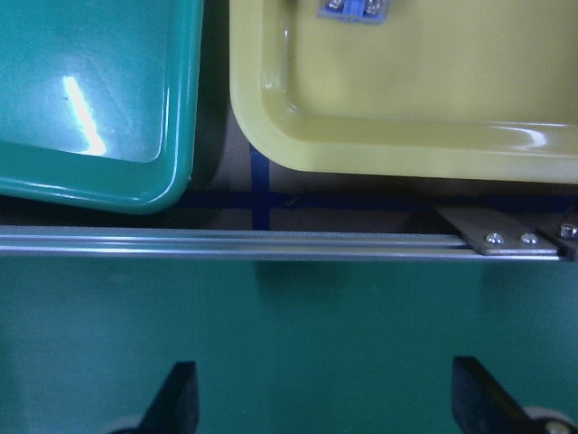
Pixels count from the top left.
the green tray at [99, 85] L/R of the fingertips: left
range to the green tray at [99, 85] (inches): 8.4
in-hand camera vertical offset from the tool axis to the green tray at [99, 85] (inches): up: 4.6
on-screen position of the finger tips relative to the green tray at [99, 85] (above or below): below
